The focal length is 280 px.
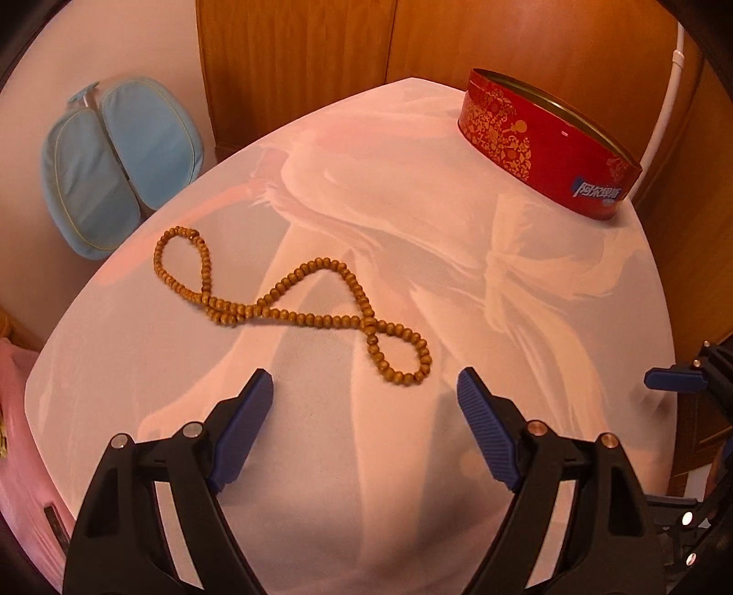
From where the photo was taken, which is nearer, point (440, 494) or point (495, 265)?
point (440, 494)

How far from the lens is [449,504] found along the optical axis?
0.097 meters

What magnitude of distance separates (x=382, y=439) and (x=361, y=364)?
0.037 m

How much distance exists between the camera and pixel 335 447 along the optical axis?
110 millimetres

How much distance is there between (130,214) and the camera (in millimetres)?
506

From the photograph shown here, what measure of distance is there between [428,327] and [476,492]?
0.089m

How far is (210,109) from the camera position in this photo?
811 millimetres

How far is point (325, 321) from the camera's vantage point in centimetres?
13.8

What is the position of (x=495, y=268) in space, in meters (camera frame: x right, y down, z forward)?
(0.088, -0.021, 0.172)

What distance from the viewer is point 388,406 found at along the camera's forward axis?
12.1cm

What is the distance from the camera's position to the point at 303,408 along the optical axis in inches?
4.62

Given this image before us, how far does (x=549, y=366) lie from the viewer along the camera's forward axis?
136 millimetres

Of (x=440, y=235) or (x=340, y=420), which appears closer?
(x=340, y=420)

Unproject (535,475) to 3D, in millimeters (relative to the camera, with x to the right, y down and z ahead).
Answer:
(44, 45, 51)

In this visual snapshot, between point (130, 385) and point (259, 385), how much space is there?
0.088 meters

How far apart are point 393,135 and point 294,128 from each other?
4.23 inches

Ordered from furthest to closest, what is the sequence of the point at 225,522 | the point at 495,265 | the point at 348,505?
the point at 495,265, the point at 348,505, the point at 225,522
